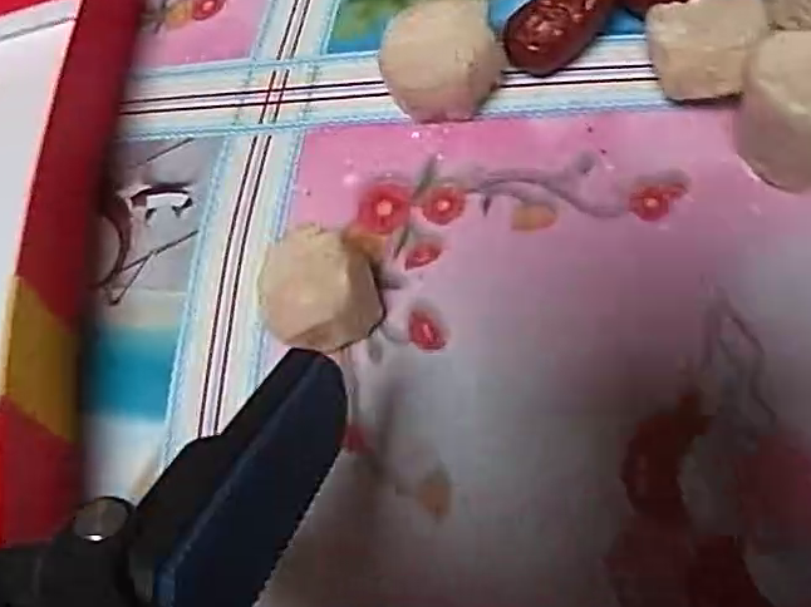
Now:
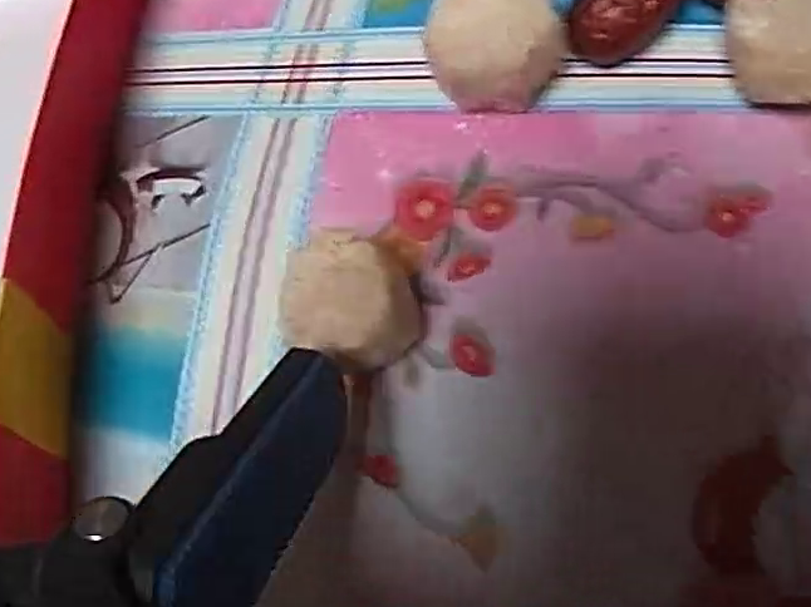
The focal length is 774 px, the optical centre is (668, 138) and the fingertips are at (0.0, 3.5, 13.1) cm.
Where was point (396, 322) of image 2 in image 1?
[359, 305]
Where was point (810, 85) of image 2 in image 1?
[719, 81]
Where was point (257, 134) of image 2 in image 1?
[238, 151]
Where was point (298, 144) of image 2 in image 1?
[273, 158]
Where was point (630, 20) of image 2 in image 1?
[558, 33]
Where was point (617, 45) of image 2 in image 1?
[548, 56]
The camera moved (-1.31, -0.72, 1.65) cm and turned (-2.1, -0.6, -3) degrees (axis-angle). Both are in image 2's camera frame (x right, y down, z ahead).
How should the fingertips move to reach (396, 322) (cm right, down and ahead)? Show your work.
Match in image 1: (359, 305)
Lens distortion: large, but it has little effect on this depth
With the camera's turn undone = (359, 305) rotated by (2.1, 0.6, 3) degrees = (363, 259)
Parallax in y = 259 - 322 = -63 px
Pixels from centre = 259 - 138 = 121 px
Depth = (focal length * move down - pixels from centre * move ahead) / parallax = (774 * (-0.72) - 121 * 1.65) / (-63) = (-557.28 - 199.65) / (-63) = -756.93 / (-63) = 12.0 cm
Right of the camera ≈ -4.5 cm
Down from the camera ≈ 3.1 cm
From the fingertips = (right, down, depth) - fingertips = (-4.5, 3.1, 12.0) - (0.0, 3.5, 13.1) = (-4.5, -0.4, -1.1) cm
Would closing now pinch that exact spot? maybe
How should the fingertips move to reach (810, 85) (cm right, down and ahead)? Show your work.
Match in image 1: (719, 81)
Lens distortion: small
With the camera's turn undone = (719, 81) rotated by (2.1, 0.6, 3) degrees = (731, 55)
Parallax in x = 731 - 810 = -79 px
Pixels from centre = 731 - 668 = 63 px
Depth = (focal length * move right - pixels from centre * move ahead) / parallax = (774 * (-1.31) - 63 * 1.65) / (-79) = (-1013.94 - 103.95) / (-79) = -1117.89 / (-79) = 14.2 cm
Right of the camera = (x - centre x) * depth / focal length = (810 - 668) * 14.2 / 774 = 2.6 cm
Down from the camera = (y - centre y) * depth / focal length = (85 - 138) * 14.2 / 774 = -1.0 cm
From the fingertips = (right, down, depth) - fingertips = (2.6, -1.0, 14.2) - (0.0, 3.5, 13.1) = (2.6, -4.5, 1.1) cm
Would closing now pinch that exact spot? no
